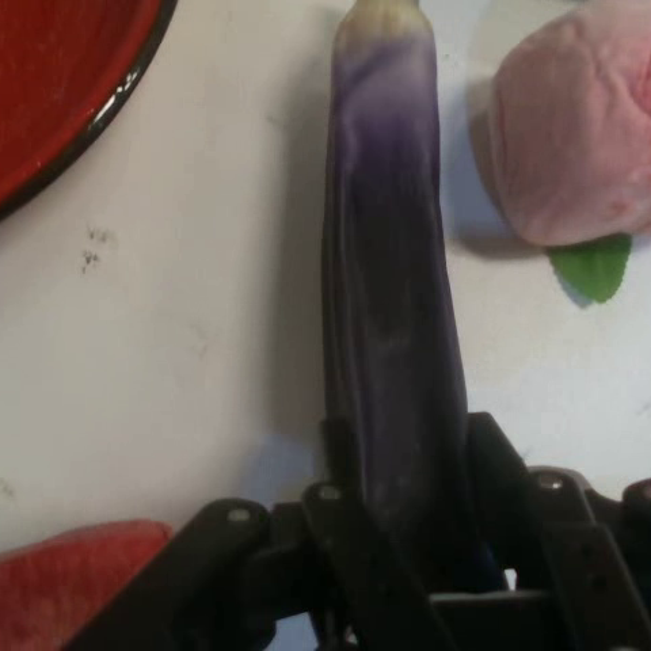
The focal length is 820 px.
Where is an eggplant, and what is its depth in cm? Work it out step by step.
Pixel: (396, 393)
Edge pixels: (325, 306), (449, 291)
Apparent size = sqrt((449 - 325)^2 + (306 - 291)^2) = 125 px
True size ≈ 2.9 cm
Distance = focal length * true size / apparent size = 820 * 2.9 / 125 = 19.0 cm
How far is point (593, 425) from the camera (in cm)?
24.8
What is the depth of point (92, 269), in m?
0.245
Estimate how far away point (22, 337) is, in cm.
24.0
